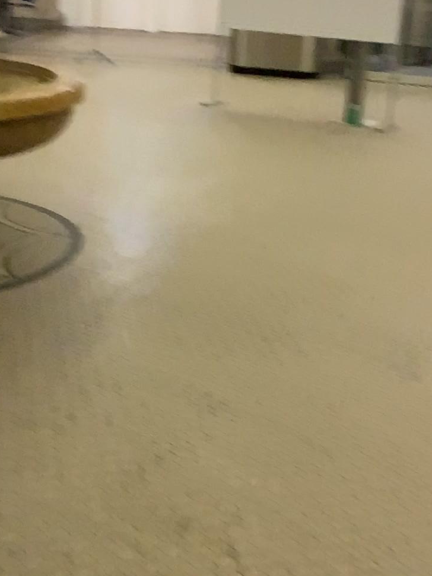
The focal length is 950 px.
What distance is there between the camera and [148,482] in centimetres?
258

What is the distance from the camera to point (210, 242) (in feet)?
15.4

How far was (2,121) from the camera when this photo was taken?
374cm

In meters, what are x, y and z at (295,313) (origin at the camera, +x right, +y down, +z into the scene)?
(0.32, 0.10, 3.88)

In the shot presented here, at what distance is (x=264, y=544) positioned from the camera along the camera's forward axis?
2347 mm

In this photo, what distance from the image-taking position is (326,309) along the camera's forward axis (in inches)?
156

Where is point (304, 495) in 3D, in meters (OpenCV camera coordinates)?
(0.24, 0.55, 2.57)

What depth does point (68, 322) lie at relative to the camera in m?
3.65

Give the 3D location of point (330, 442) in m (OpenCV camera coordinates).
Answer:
(0.34, 0.46, 2.86)

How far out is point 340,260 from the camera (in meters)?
4.58

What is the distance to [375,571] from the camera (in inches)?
89.7

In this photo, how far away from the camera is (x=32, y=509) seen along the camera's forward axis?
2.41m
